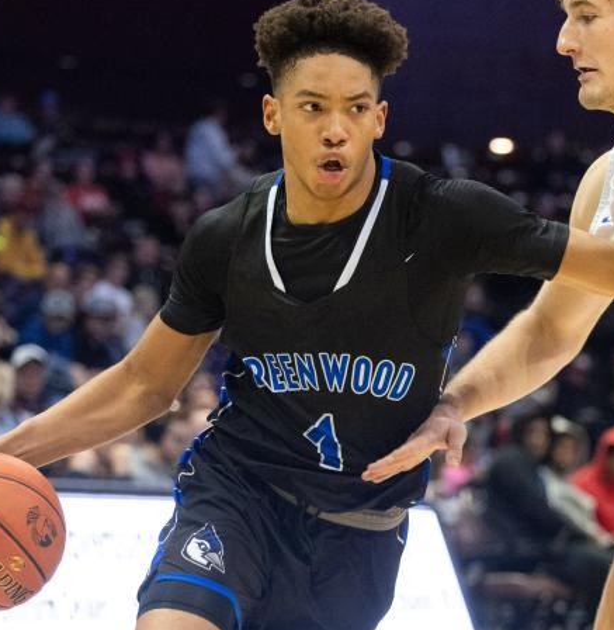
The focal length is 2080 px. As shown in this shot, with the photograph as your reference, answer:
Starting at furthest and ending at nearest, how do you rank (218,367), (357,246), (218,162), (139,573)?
(218,162)
(218,367)
(139,573)
(357,246)

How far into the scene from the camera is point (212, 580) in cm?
391

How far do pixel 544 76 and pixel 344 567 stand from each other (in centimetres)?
2128

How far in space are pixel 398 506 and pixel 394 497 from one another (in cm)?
2

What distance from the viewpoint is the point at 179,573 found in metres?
3.92

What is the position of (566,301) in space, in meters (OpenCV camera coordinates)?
(0.54, -0.03, 4.34)

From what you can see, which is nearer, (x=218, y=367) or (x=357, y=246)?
(x=357, y=246)

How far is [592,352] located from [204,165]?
4366 mm

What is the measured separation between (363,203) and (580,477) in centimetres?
811

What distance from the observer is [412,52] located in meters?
24.7

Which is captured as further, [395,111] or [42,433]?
[395,111]

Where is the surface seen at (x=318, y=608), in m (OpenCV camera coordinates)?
(0.02, 0.58, 4.06)

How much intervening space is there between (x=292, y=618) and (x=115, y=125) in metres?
18.3

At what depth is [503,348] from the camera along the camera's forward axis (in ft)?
14.3

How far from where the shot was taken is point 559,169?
22.7 metres

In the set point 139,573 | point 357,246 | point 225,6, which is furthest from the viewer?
point 225,6

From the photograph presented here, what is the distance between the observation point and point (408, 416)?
13.2 ft

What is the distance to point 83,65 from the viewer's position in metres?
23.8

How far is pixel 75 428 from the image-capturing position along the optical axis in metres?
4.28

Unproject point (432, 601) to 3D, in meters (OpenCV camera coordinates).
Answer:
(0.62, 1.42, 10.28)

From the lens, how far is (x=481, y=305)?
19036 millimetres

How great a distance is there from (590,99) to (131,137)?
58.7 ft
